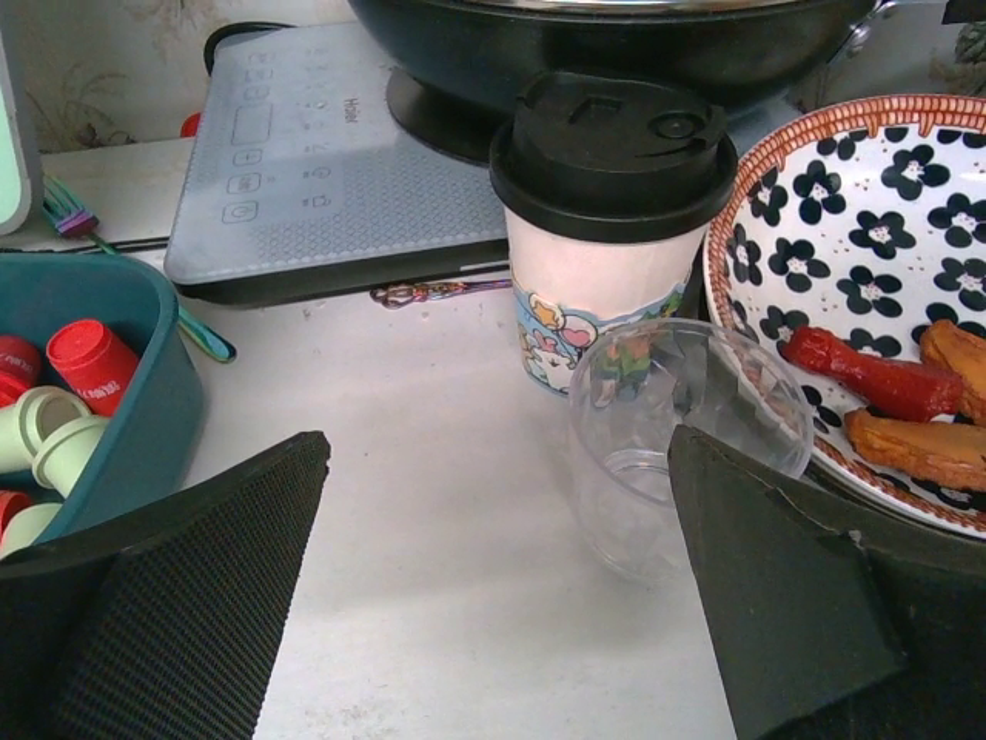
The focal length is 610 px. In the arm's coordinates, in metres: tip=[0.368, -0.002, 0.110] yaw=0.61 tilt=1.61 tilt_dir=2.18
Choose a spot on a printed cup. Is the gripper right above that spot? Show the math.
Printed cup: pixel (613, 170)
Spot straight below the gripper: (497, 607)
Offset right in the picture ~ 0.043 m
Offset up in the picture ~ 0.087 m
Picture right, in the arm's axes = (cos(yaw), sin(yaw)) = (cos(0.61), sin(0.61)) = (0.820, 0.573)
Picture up, in the arm's axes = (-sin(yaw), cos(yaw)) = (-0.573, 0.820)
Move = offset right * picture right + offset up * picture up = 0.043 * (0.820, 0.573) + 0.087 * (-0.573, 0.820) = (-0.015, 0.096) m
Goal = tip + move = (0.368, -0.002) + (-0.015, 0.096) = (0.353, 0.094) m
Distance to move = sqrt((-0.015)**2 + 0.096**2) = 0.097 m
Lined up (within 0.02 m)? 0.097 >= 0.02, so no
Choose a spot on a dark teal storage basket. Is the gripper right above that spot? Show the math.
Dark teal storage basket: pixel (50, 292)
Spot straight below the gripper: (497, 607)
Offset right in the picture ~ -0.199 m
Offset up in the picture ~ 0.119 m
Picture right, in the arm's axes = (cos(yaw), sin(yaw)) = (cos(0.61), sin(0.61)) = (0.820, 0.573)
Picture up, in the arm's axes = (-sin(yaw), cos(yaw)) = (-0.573, 0.820)
Move = offset right * picture right + offset up * picture up = -0.199 * (0.820, 0.573) + 0.119 * (-0.573, 0.820) = (-0.231, -0.016) m
Goal = tip + move = (0.368, -0.002) + (-0.231, -0.016) = (0.137, -0.018) m
Distance to move = sqrt((-0.231)**2 + (-0.016)**2) = 0.232 m
Lined up (within 0.02 m)? 0.232 >= 0.02, so no
